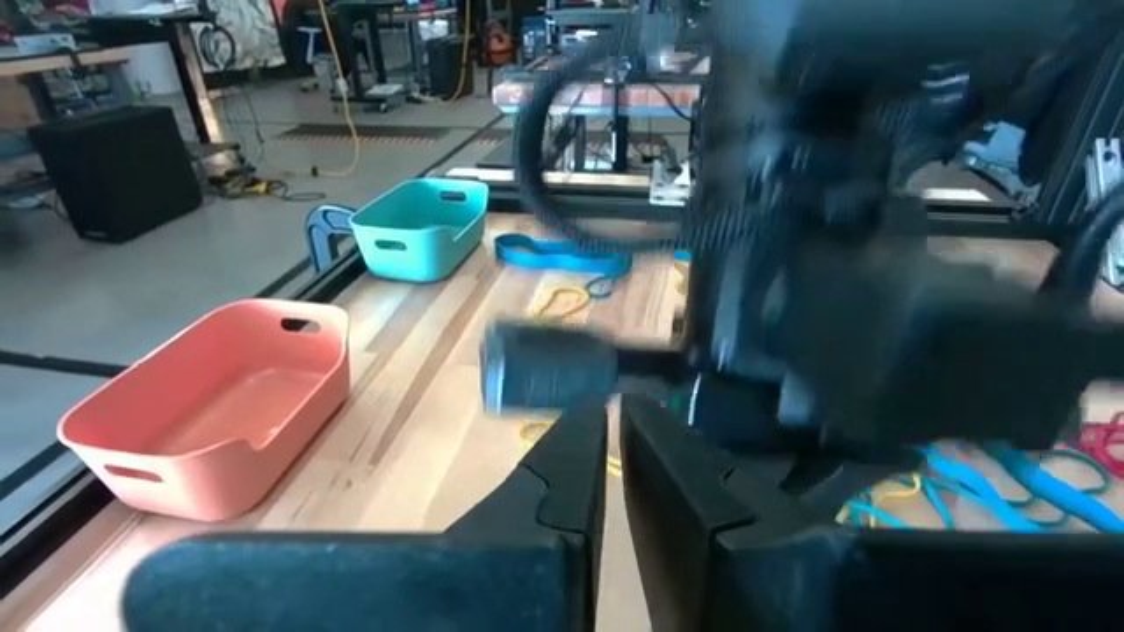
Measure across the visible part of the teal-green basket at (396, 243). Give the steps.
Physical span: about 13.0 cm
Edge pixels: (353, 229), (482, 229)
Span in pixels = 482 - 353 = 129 px
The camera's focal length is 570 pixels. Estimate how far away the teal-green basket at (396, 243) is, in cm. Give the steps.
Depth = focal length * physical span / span in pixels = 570 * 13.0 / 129 = 57.4 cm
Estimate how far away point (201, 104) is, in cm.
388.4
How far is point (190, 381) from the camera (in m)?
0.375
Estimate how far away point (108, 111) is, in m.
2.800
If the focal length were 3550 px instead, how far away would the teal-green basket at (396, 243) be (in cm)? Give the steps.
Depth = focal length * physical span / span in pixels = 3550 * 13.0 / 129 = 357.8 cm
